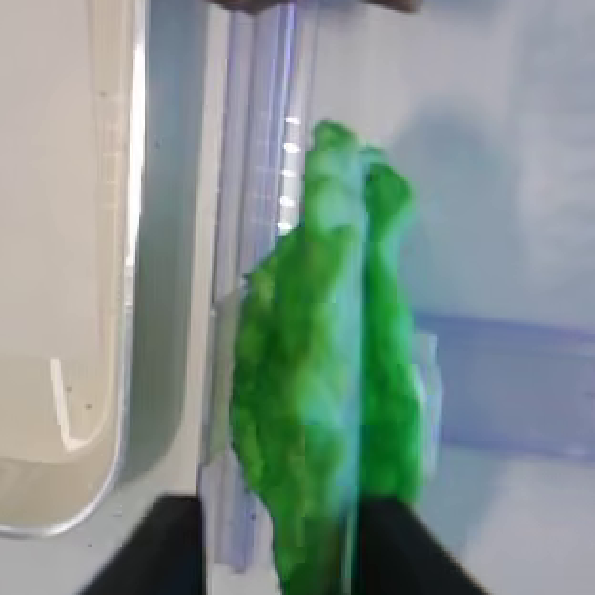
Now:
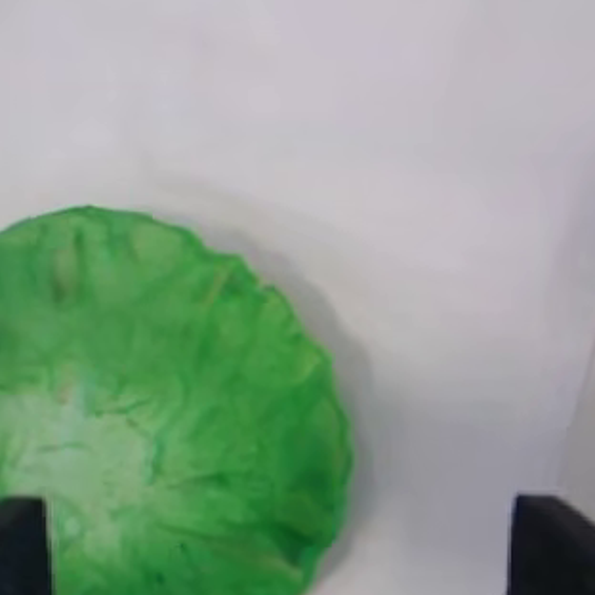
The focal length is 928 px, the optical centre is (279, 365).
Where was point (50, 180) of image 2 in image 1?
out of view
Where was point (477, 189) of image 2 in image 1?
out of view
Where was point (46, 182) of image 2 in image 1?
out of view
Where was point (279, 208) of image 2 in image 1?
out of view
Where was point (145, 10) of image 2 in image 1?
out of view
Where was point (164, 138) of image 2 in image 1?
out of view
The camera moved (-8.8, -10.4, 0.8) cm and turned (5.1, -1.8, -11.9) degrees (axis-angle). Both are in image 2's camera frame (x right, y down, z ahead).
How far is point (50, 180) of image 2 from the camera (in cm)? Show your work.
Same point in image 1: out of view, so can't triangulate
Estimated depth: about 25.0 cm
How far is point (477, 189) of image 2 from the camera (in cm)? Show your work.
Same point in image 1: out of view, so can't triangulate
Estimated depth: about 22.0 cm
